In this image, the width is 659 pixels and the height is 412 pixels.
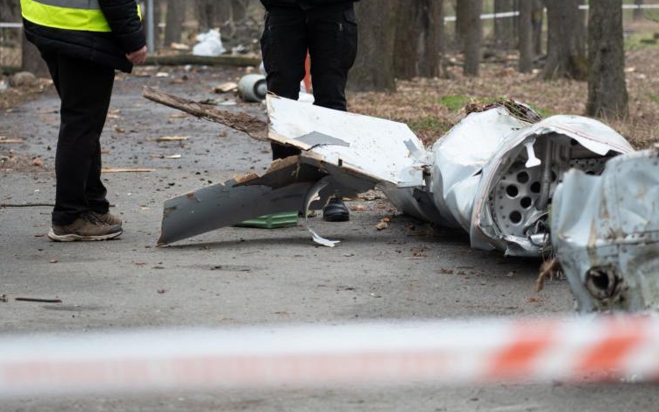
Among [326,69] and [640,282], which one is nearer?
[640,282]

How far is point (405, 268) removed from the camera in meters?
5.94

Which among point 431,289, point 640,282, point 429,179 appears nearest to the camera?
point 640,282

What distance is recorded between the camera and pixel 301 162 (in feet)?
21.1

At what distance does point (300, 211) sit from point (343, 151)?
1.71ft

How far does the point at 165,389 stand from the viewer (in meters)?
3.96

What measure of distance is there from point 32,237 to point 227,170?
3.01m

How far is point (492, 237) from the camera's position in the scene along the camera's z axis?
5.70m

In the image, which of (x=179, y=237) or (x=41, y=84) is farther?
(x=41, y=84)

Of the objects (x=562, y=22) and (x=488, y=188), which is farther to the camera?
(x=562, y=22)

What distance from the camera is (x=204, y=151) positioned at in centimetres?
1129

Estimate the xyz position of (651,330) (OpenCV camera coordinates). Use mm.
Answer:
(1066, 414, 4014)

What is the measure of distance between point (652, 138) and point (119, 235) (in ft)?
17.7

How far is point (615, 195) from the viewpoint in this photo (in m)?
3.99

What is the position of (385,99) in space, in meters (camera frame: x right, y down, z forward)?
(0.76, -1.46, 16.59)

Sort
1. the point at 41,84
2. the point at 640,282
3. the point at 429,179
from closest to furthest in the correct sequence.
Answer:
the point at 640,282 → the point at 429,179 → the point at 41,84

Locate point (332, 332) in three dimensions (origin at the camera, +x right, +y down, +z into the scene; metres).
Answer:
(0.01, 0.48, 4.61)

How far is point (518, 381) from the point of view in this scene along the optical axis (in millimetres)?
3999

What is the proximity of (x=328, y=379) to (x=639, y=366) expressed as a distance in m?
1.02

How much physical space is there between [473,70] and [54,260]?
69.6 ft

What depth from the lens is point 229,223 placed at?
21.7ft

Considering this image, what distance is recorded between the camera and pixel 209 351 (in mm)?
4145

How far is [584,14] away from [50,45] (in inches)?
1702
